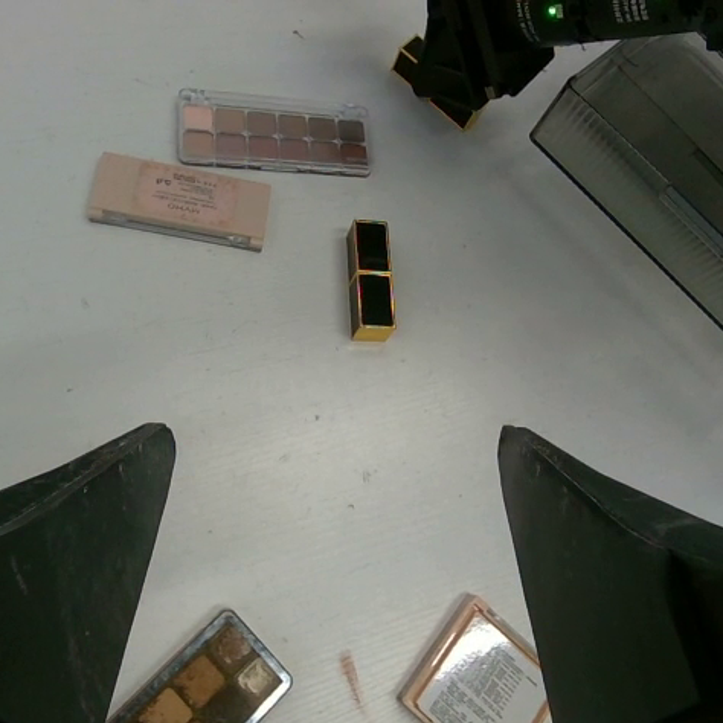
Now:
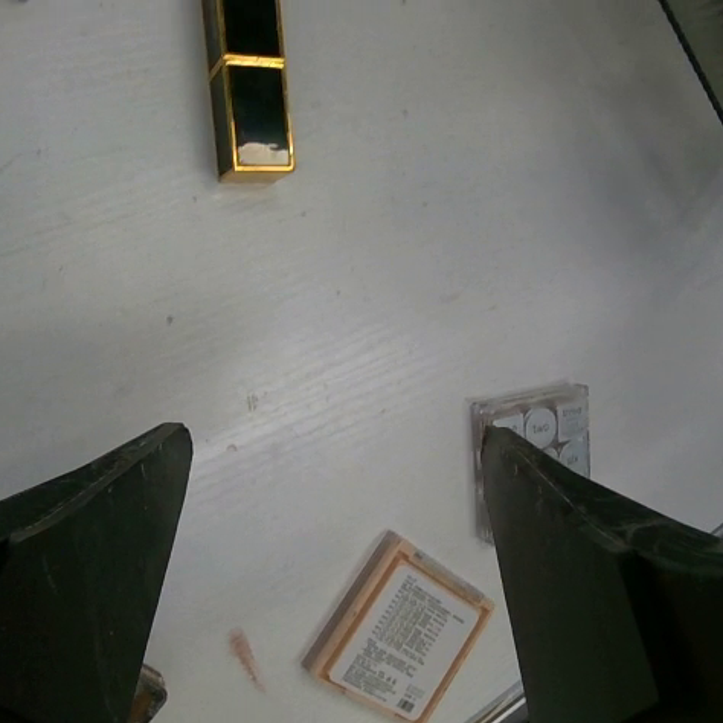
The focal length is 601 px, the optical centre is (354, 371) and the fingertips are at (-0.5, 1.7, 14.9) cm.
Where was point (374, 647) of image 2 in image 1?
[456, 687]
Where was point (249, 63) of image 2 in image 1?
[371, 273]
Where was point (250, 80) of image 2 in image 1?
[371, 281]
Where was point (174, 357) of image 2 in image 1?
[318, 442]
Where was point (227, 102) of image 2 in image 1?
[358, 293]
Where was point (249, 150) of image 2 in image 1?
[369, 317]
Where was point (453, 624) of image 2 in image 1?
[527, 685]
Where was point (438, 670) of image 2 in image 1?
out of view
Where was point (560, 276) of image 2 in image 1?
[596, 414]
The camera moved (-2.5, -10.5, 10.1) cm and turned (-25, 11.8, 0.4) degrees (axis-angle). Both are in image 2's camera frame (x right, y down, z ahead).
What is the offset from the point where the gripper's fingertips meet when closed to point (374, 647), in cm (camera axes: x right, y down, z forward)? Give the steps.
In image 1: (456, 687)
Lens distortion: small
Corrected for the turn = (456, 687) rotated by (25, -11.8, -0.4) degrees = (326, 397)
Shift in y = 397 - 647 = -250 px
Pixels from centre = 397 - 371 = 26 px
Depth = (focal length * move down - pixels from centre * move ahead) / shift = (601 * (-10.5) - 26 * 10.1) / (-250) = (-6310.5 - 262.6) / (-250) = -6573.1 / (-250) = 26.3 cm
Right of the camera = (x - centre x) * depth / focal length = (374 - 354) * 26.3 / 601 = 0.9 cm
Down from the camera = (y - centre y) * depth / focal length = (647 - 371) * 26.3 / 601 = 12.1 cm
Offset = (right, down, depth) - fingertips = (0.9, 12.1, 26.3) - (-0.5, 1.7, 14.9) = (1.4, 10.4, 11.4) cm
Is that point where the fingertips would close? no
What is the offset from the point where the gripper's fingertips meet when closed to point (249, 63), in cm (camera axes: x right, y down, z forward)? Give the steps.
In image 1: (371, 273)
Lens distortion: small
Corrected for the turn = (371, 273) rotated by (25, -11.8, -0.4) degrees = (233, -44)
Shift in y = -44 - 63 = -107 px
Pixels from centre = -44 - 371 = -415 px
Depth = (focal length * move down - pixels from centre * move ahead) / shift = (601 * (-10.5) - (-415) * 10.1) / (-107) = (-6310.5 - (-4191.5)) / (-107) = -2119 / (-107) = 19.8 cm
Right of the camera ~ -3.5 cm
Down from the camera ~ -10.3 cm
Offset = (right, down, depth) - fingertips = (-3.5, -10.3, 19.8) - (-0.5, 1.7, 14.9) = (-3.0, -12.0, 4.9) cm
Is that point where the fingertips would close? no
